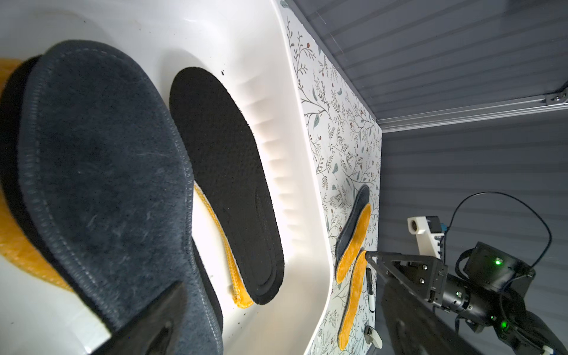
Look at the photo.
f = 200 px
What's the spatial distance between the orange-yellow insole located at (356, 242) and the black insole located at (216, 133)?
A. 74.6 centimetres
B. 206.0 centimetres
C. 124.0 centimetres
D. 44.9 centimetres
D
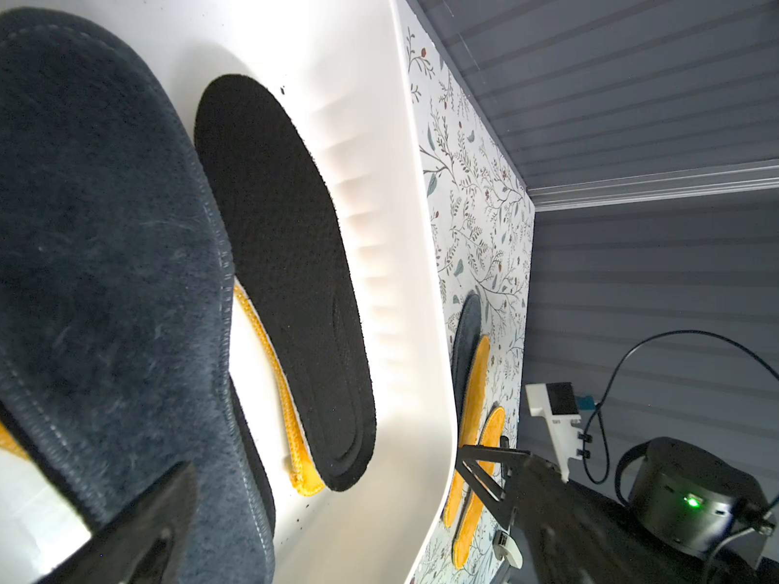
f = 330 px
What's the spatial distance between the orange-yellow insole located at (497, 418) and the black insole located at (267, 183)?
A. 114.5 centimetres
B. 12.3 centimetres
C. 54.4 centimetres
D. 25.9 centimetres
C
